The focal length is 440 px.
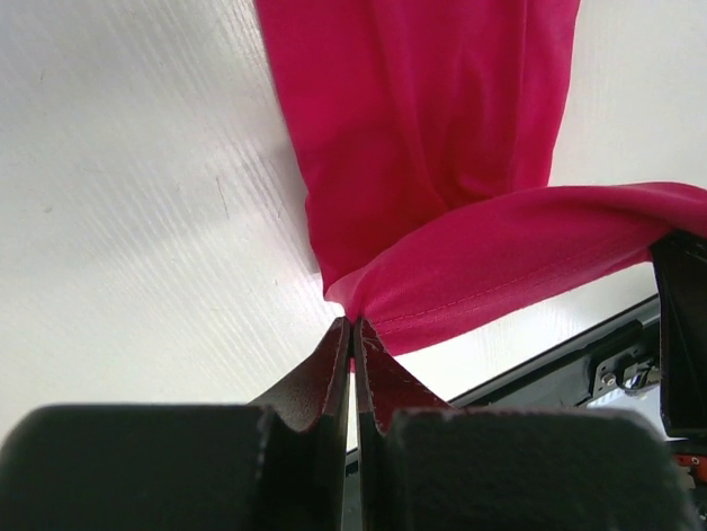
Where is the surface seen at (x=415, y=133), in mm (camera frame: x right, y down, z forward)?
(32, -67, 227)

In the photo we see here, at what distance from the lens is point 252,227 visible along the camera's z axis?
0.242 m

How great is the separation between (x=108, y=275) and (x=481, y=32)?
22.4 centimetres

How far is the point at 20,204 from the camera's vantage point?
0.197 meters

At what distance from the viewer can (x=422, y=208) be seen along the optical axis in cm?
25.4

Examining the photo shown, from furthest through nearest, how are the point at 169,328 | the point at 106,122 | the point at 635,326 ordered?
the point at 635,326 > the point at 169,328 > the point at 106,122

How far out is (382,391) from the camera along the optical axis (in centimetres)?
8.3

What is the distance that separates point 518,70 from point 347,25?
0.093 metres

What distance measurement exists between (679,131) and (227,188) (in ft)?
1.026

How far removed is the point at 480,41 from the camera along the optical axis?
216mm

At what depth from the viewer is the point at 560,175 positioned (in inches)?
11.64

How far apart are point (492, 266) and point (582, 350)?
13.47 inches

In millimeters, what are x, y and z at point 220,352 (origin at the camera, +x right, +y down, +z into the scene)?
(-86, 56, 282)

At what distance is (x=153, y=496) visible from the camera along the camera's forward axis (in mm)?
29

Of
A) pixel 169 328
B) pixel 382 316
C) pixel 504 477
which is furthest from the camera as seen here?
pixel 169 328

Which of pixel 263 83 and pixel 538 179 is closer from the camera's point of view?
pixel 263 83

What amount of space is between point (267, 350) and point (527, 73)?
22.6 cm

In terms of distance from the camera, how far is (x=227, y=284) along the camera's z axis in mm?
257

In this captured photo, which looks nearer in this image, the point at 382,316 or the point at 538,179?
the point at 382,316

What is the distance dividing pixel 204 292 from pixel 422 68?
167mm

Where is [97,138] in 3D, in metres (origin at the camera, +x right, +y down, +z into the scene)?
(-0.112, -0.056, 0.193)

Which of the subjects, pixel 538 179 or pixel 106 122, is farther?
pixel 538 179

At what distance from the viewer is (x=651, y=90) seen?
0.925 feet
